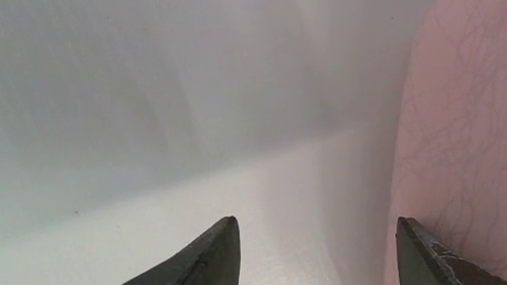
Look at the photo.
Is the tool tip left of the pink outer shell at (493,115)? Yes.
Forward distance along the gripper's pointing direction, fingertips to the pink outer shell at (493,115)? 0.9 centimeters.
